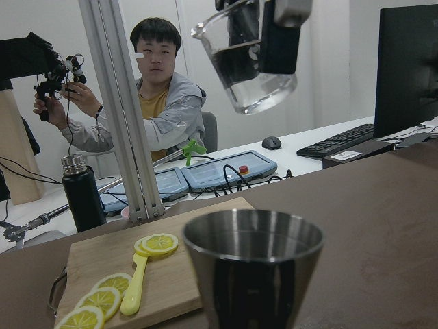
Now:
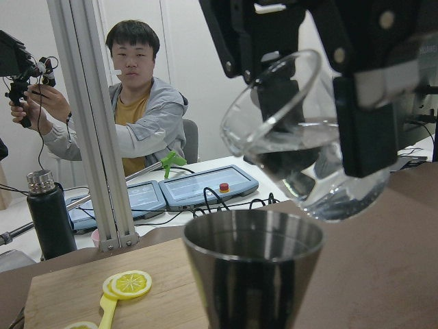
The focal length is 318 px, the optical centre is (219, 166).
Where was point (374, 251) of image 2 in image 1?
[388, 211]
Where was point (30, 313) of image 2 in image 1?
[72, 270]
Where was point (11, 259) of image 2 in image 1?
[50, 236]
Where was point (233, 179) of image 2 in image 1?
[252, 163]
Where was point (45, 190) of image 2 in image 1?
[78, 172]
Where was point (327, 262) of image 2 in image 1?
[342, 223]
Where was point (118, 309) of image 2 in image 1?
[149, 263]
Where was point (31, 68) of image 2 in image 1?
[59, 66]
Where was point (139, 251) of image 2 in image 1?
[165, 219]
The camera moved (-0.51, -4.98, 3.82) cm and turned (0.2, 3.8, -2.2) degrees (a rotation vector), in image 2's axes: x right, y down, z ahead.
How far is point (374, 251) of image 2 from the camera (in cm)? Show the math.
Same point in image 1: (388, 211)
Lens distortion: small
Corrected for the turn = (388, 211) rotated by (-0.2, -3.8, 2.2) degrees = (360, 217)
Parallax in y = 217 - 251 = -34 px
Pixels from centre = 217 - 166 = 51 px
Depth = (focal length * move down - pixels from centre * move ahead) / parallax = (318 * (-4.98) - 51 * 3.82) / (-34) = (-1583.64 - 194.82) / (-34) = -1778.46 / (-34) = 52.3 cm
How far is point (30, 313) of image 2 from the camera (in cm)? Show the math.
Same point in image 1: (72, 270)
Lens distortion: small
Corrected for the turn = (72, 270) rotated by (-0.2, -3.8, 2.2) degrees = (41, 268)
Parallax in y = 268 - 313 = -45 px
Pixels from centre = 268 - 166 = 102 px
Depth = (focal length * move down - pixels from centre * move ahead) / parallax = (318 * (-4.98) - 102 * 3.82) / (-45) = (-1583.64 - 389.64) / (-45) = -1973.28 / (-45) = 43.9 cm
